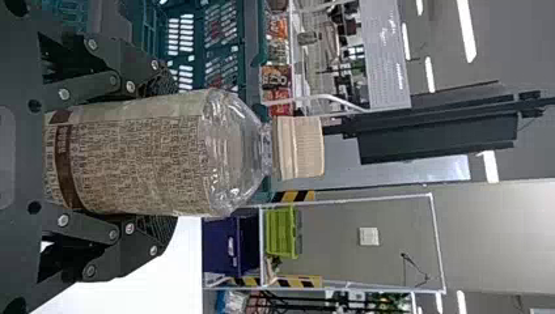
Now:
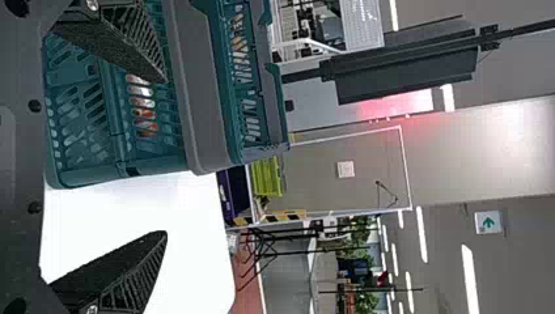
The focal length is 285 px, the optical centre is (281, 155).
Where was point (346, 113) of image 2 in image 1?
[372, 174]
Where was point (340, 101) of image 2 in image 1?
[363, 160]
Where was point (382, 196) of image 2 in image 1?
[409, 273]
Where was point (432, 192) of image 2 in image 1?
[471, 276]
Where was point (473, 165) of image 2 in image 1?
[522, 248]
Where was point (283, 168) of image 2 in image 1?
[300, 227]
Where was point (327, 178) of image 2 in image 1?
[348, 245]
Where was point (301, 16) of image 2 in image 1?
[339, 82]
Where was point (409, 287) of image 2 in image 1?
out of view
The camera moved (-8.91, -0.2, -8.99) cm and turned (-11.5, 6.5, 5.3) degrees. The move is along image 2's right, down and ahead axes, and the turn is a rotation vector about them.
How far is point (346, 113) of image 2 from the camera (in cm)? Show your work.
Match in image 1: (372, 174)
Lens distortion: small
With the camera's turn undone = (372, 174) rotated by (11.5, -6.5, -5.3) degrees = (337, 110)
Disparity in x = 337 − 346 = -9 px, too small to triangulate
Depth ≈ 222.9 cm
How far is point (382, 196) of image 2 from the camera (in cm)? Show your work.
Match in image 1: (409, 273)
Lens distortion: small
With the camera's turn undone = (409, 273) rotated by (11.5, -6.5, -5.3) degrees = (373, 197)
Disparity in x = 373 − 382 = -9 px, too small to triangulate
Depth ≈ 218.5 cm
